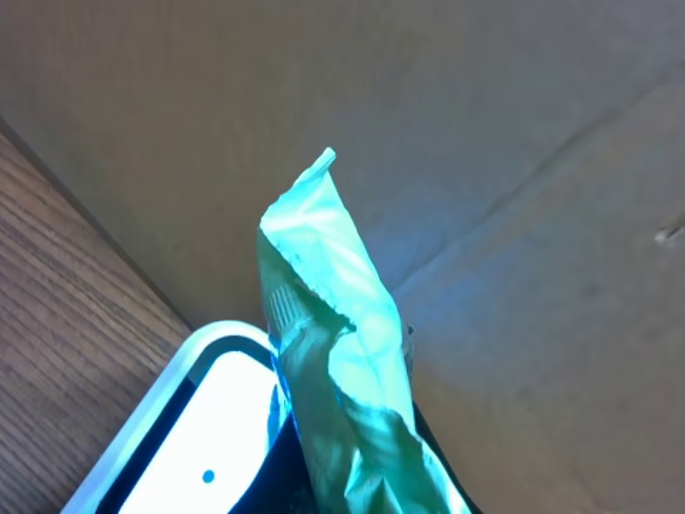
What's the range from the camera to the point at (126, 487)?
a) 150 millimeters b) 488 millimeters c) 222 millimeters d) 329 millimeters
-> a) 150 millimeters
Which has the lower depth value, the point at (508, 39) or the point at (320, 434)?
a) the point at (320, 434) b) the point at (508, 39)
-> a) the point at (320, 434)
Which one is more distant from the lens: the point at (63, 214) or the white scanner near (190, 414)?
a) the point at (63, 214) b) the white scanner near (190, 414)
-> a) the point at (63, 214)
